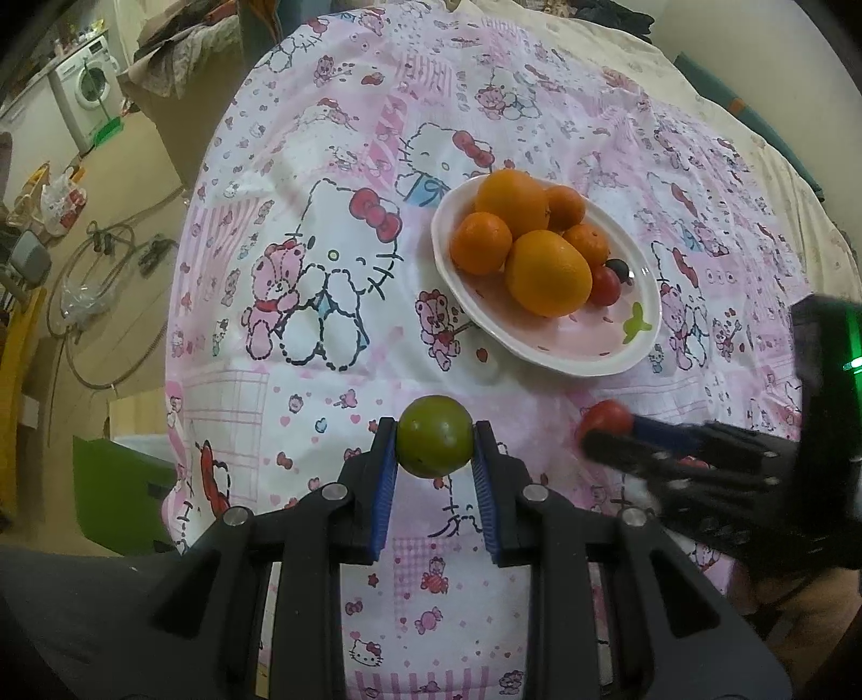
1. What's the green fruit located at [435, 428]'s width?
About 2.6cm.
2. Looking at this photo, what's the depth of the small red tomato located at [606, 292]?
Roughly 23.2cm.
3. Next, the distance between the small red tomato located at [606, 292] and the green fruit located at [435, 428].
Roughly 19.5cm.
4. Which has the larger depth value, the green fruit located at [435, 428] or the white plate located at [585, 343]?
The white plate, I'd say.
